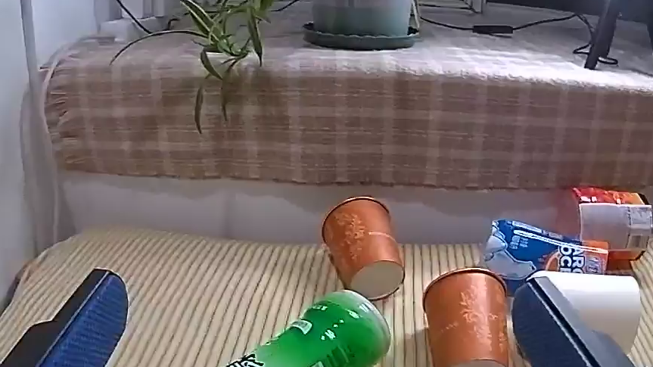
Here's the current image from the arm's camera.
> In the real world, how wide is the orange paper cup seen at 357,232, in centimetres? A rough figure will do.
6
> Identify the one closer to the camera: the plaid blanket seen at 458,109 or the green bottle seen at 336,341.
green bottle
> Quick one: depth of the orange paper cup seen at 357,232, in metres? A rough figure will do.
0.42
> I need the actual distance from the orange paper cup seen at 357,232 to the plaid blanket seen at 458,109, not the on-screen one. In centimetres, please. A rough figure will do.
16
